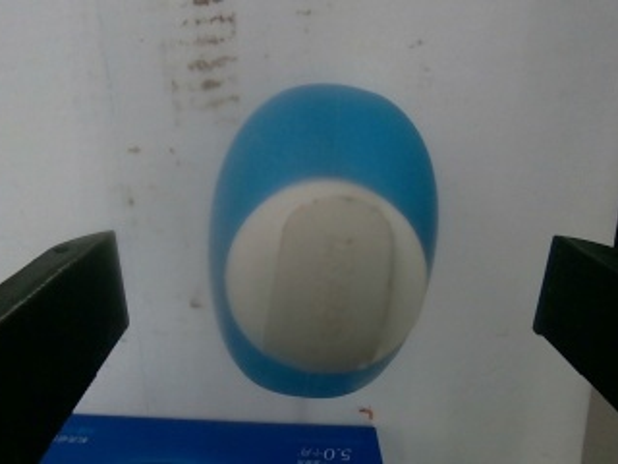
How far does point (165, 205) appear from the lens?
0.831 feet

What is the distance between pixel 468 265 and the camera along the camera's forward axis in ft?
0.856

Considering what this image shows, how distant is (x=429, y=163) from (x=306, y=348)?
202 millimetres

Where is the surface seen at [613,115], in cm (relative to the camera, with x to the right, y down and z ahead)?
(17.1, -6.6, 24.3)

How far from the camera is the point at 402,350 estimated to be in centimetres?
27.3

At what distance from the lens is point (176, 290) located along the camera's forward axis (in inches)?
10.42

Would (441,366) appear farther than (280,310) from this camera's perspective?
Yes

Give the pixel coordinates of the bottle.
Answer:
[323, 261]

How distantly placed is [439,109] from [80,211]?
225 millimetres

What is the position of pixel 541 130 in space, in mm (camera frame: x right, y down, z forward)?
(132, -58, 244)

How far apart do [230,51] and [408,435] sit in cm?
27.0

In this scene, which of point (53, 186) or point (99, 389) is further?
point (99, 389)

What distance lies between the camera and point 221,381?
0.278 meters

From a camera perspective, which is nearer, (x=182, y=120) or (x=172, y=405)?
(x=182, y=120)

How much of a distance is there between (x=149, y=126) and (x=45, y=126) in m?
0.064

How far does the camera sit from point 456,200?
252 millimetres

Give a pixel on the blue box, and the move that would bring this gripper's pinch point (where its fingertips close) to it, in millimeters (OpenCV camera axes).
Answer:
(217, 439), offset (-63, 127, 154)

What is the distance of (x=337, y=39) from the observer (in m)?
0.234

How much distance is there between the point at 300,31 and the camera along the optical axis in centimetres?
23.3
